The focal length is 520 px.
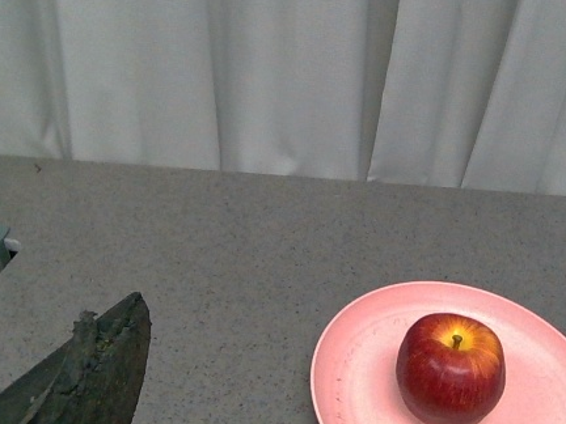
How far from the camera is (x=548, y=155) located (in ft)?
2.167

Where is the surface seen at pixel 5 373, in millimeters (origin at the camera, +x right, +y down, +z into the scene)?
(-226, 132, 437)

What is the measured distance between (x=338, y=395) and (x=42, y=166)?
0.530 metres

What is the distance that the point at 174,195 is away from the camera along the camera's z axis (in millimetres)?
667

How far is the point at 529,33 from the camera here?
559 millimetres

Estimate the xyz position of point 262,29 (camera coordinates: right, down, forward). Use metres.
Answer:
(-0.023, -0.214, 0.616)

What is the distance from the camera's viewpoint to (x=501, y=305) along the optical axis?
465mm

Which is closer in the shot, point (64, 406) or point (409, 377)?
point (64, 406)

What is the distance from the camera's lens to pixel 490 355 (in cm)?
35.0

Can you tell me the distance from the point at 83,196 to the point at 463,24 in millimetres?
499

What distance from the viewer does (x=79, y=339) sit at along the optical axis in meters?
0.084

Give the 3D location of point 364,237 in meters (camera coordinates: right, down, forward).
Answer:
(0.094, 0.029, 0.595)

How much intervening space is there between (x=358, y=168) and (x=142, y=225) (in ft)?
0.938

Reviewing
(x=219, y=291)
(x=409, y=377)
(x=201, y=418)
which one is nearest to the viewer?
(x=409, y=377)

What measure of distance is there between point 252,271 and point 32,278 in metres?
0.220

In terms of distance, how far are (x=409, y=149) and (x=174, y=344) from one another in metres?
0.387

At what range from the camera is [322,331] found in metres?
0.431

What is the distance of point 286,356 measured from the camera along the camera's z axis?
0.448 metres

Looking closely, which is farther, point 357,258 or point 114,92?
point 114,92

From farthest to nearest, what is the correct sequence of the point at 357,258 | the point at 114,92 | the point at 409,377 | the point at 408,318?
the point at 114,92 → the point at 357,258 → the point at 408,318 → the point at 409,377

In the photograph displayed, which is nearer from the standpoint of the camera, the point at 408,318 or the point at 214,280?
the point at 408,318

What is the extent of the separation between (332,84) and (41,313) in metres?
0.403

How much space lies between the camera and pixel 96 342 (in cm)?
8.3
